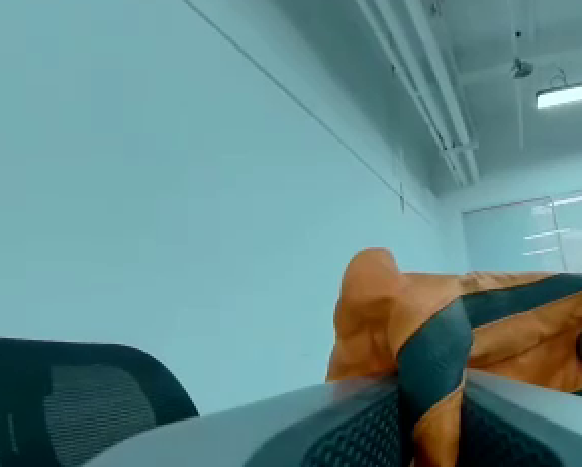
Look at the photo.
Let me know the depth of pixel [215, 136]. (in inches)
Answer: It's about 41.2 in away.
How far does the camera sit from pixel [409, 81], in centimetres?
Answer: Estimated at 194.1 cm.
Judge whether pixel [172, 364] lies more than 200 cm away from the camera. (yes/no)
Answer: no
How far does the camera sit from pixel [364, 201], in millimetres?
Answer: Roughly 1872 mm.
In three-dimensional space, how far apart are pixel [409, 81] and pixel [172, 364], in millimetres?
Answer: Looks like 2141 mm.
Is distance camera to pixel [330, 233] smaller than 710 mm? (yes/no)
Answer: no
